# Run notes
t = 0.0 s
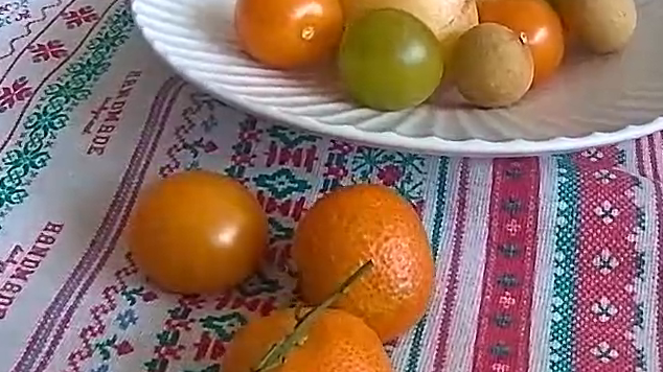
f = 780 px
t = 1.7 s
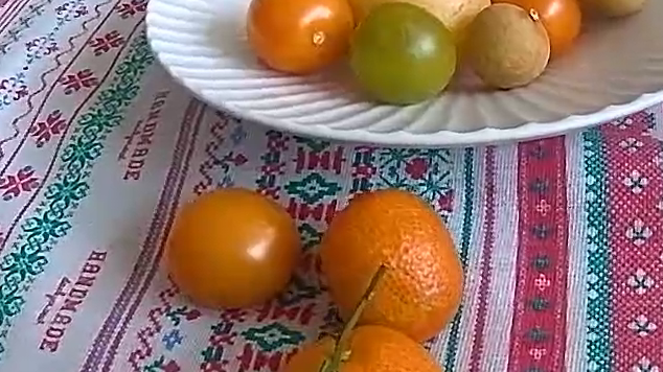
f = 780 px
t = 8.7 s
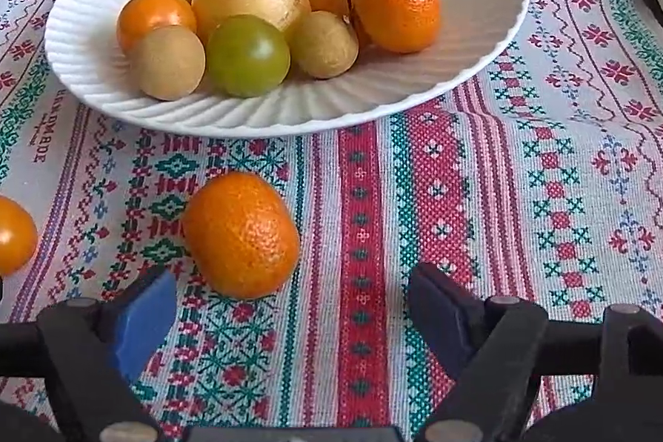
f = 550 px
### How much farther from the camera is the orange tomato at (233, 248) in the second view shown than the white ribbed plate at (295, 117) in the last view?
32 mm

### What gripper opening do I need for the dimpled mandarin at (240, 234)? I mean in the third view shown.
31 mm

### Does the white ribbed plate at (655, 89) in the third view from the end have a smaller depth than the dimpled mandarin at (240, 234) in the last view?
no

